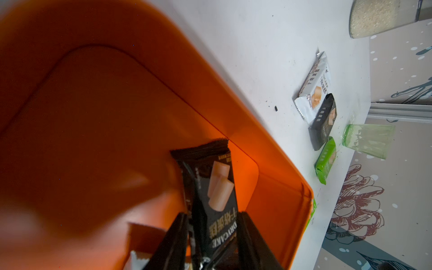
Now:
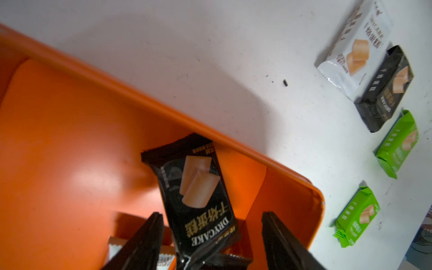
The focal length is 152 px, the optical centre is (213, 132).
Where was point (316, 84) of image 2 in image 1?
[291, 112]
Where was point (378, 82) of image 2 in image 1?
[321, 115]
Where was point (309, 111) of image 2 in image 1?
[286, 132]
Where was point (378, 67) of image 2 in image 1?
[320, 106]
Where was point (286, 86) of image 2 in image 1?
[276, 111]
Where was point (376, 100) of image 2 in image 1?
[320, 128]
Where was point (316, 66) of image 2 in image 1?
[293, 99]
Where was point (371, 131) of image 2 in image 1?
[315, 149]
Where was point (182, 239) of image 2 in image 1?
[206, 241]
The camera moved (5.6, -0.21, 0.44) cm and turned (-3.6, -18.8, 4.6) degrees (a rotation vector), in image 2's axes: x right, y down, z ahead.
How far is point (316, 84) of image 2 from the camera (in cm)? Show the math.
In image 1: (291, 112)
Lens distortion: small
With the camera's turn undone = (291, 112) rotated by (3.6, 18.8, -4.6) degrees = (369, 85)
Disparity in x = 369 - 316 = 53 px
Pixels from centre = 369 - 213 = 156 px
Depth = (focal length * move right - pixels from centre * move ahead) / disparity = (152 * 5.6 - 156 * 0.44) / 53 = (851.2 - 68.64) / 53 = 782.56 / 53 = 14.8 cm
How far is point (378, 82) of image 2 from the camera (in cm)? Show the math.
In image 1: (321, 115)
Lens distortion: small
With the camera's turn undone = (321, 115) rotated by (3.6, 18.8, -4.6) degrees = (423, 82)
Disparity in x = 423 - 378 = 45 px
Pixels from centre = 423 - 213 = 210 px
Depth = (focal length * move right - pixels from centre * move ahead) / disparity = (152 * 5.6 - 210 * 0.44) / 45 = (851.2 - 92.4) / 45 = 758.8 / 45 = 16.9 cm
